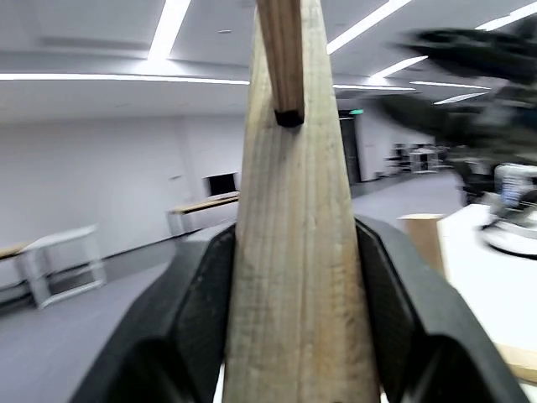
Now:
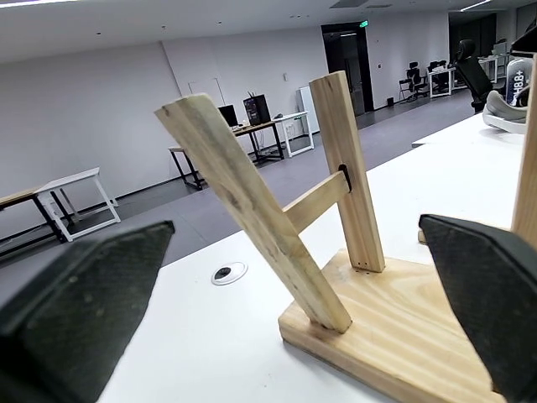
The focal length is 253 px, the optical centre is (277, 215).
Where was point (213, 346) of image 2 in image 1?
out of view
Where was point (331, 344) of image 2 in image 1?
out of view
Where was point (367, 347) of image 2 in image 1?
out of view
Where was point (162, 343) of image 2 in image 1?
out of view
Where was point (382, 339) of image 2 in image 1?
out of view
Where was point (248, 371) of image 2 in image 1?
out of view
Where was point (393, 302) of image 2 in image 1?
out of view
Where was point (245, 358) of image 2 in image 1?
out of view
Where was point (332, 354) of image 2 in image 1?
out of view
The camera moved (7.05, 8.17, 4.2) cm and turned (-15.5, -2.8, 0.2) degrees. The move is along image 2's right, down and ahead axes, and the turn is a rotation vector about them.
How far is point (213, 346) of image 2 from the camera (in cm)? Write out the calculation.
In image 1: out of view, so can't triangulate
Estimated depth: about 27.1 cm
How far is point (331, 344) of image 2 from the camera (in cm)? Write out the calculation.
In image 1: out of view, so can't triangulate
Estimated depth: about 21.1 cm
